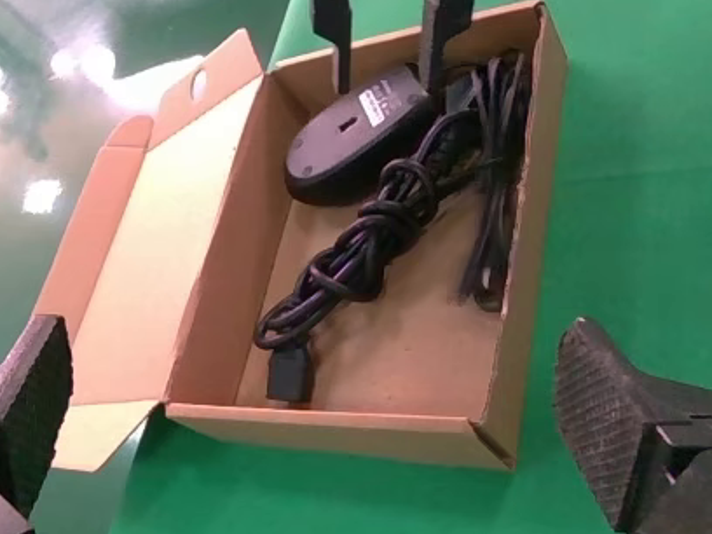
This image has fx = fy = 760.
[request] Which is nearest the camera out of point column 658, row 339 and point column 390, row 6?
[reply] point column 658, row 339
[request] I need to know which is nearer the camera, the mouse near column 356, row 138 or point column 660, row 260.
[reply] point column 660, row 260
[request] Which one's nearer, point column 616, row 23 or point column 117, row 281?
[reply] point column 616, row 23
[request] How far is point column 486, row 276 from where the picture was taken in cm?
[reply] approximately 39.3 cm
